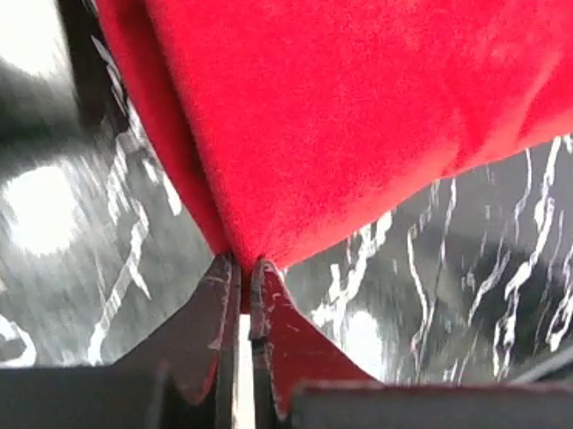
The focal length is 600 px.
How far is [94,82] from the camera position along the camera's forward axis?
0.167 m

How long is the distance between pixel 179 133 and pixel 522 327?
296 millimetres

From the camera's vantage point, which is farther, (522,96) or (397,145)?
(522,96)

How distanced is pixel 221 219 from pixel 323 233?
3.4 cm

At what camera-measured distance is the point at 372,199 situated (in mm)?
194

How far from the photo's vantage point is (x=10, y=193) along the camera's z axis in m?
0.165

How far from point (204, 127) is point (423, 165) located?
8.5cm

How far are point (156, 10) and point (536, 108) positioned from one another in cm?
15.6

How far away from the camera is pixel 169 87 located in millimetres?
158

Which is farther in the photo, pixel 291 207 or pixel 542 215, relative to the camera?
pixel 542 215

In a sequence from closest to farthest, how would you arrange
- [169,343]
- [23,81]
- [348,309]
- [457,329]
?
[169,343] < [23,81] < [348,309] < [457,329]

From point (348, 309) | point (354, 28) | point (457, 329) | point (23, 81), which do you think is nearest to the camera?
point (23, 81)

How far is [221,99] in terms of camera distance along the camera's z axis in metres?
0.161

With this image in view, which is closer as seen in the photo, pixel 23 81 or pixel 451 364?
pixel 23 81

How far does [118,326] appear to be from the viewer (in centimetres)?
20.5

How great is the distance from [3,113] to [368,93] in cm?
10.7

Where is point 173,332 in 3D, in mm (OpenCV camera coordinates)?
(-18, 19, 96)

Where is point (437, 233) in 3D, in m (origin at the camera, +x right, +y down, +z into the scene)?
(0.071, 0.009, 0.290)

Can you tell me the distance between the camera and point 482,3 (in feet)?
0.705

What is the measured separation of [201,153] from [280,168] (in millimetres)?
24

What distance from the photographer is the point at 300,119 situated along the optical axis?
6.89 inches

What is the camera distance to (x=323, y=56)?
0.179m

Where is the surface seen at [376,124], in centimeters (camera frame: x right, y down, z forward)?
(2.8, -2.9, 19.3)
